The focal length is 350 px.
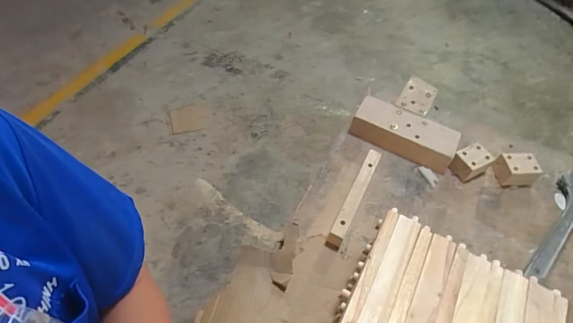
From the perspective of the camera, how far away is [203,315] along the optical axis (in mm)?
621

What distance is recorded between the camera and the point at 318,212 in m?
0.723

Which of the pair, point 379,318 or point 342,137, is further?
point 342,137

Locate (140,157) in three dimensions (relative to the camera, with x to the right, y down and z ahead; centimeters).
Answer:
(-70.6, -1.8, 171.0)

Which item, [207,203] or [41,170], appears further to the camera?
[207,203]

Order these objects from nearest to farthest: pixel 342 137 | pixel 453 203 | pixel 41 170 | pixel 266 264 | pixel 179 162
pixel 41 170, pixel 266 264, pixel 453 203, pixel 342 137, pixel 179 162

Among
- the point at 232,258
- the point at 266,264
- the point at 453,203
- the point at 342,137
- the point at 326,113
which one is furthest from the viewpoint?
the point at 326,113

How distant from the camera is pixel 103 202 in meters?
0.345

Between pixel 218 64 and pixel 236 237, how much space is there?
3.544 ft

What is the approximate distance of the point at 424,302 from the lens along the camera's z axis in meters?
0.473

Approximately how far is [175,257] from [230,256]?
0.220m

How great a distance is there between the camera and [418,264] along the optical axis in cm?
50.4

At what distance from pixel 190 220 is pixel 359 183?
3.401ft

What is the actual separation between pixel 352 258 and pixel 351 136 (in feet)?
0.984

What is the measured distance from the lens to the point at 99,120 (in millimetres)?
1854

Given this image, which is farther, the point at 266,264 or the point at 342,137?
the point at 342,137

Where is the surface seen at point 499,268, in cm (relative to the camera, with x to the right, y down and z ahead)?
(30.6, 15.4, 50.7)

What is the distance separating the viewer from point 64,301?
0.267m

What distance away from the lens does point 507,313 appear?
472mm

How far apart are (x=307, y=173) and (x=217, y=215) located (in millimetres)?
474

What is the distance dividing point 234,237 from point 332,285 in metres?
0.936

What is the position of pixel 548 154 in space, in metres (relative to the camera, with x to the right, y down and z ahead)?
(0.631, -0.016, 0.852)

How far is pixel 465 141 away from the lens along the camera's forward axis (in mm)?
842
